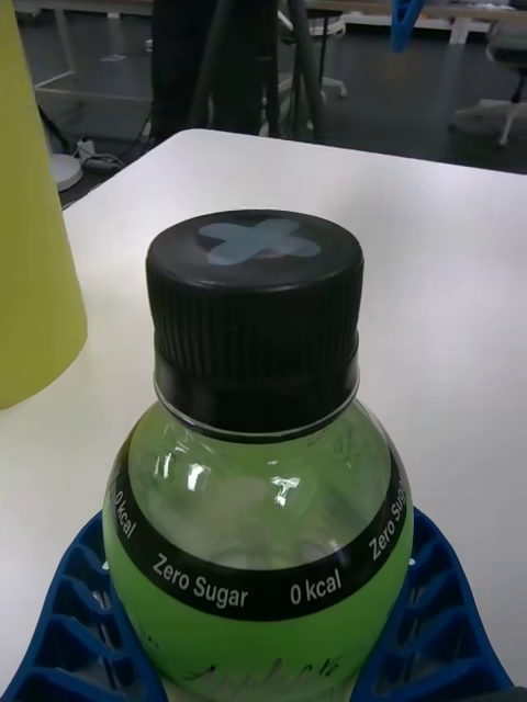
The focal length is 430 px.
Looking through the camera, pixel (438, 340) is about 0.36m away.
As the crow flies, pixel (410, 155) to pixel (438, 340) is 2.58m.
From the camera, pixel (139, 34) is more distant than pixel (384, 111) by 1.51m.
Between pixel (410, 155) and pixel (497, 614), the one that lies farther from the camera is pixel (410, 155).
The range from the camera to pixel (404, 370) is 0.34m.
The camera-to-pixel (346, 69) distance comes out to 3.96m.
